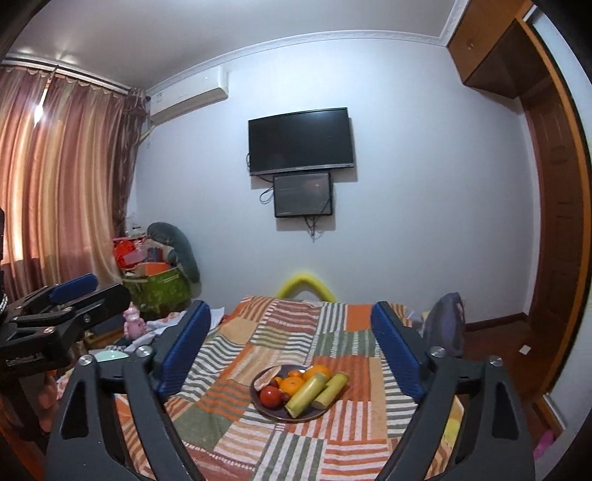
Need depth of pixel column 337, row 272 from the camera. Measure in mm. 1578 mm
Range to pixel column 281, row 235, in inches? 64.6 in
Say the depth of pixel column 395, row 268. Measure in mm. 1474 mm
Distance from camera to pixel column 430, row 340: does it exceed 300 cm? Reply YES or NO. NO
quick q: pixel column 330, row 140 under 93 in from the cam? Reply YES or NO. YES
